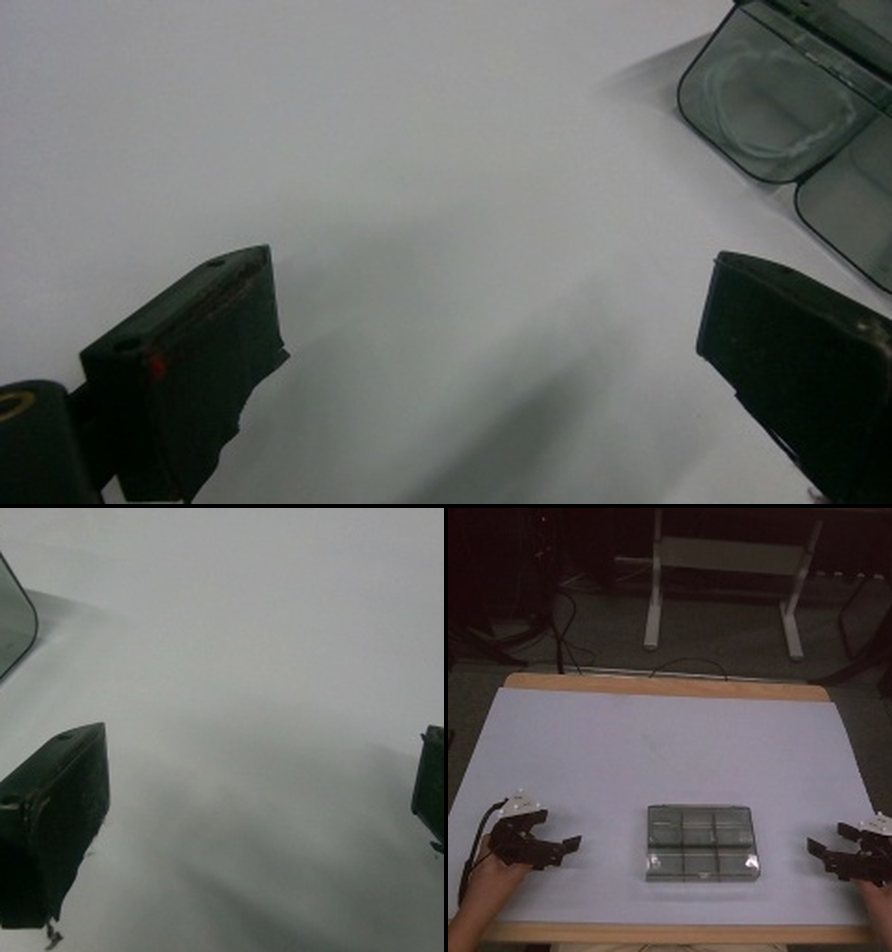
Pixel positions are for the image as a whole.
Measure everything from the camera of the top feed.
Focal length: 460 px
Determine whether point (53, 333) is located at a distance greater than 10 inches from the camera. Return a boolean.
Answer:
False
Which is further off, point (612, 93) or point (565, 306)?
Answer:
Point (612, 93).
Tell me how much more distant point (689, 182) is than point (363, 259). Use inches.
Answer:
1.8 inches.
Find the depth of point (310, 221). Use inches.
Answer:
5.2 inches.
